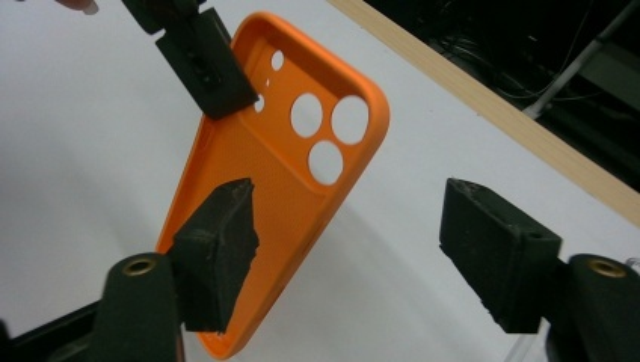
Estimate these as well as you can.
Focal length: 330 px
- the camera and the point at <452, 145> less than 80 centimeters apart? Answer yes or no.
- Yes.
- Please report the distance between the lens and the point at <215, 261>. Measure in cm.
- The camera is 7 centimeters from the point at <215, 261>.
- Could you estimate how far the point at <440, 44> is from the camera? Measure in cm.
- Close to 175 centimeters.
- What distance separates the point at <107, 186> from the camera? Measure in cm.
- It's 24 centimeters away.
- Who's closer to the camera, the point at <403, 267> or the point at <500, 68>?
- Looks like the point at <403, 267>.
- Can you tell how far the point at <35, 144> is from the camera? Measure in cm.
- Depth: 25 centimeters.
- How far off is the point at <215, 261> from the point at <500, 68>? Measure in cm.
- Straight line: 199 centimeters.
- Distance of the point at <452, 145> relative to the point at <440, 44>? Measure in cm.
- 165 centimeters
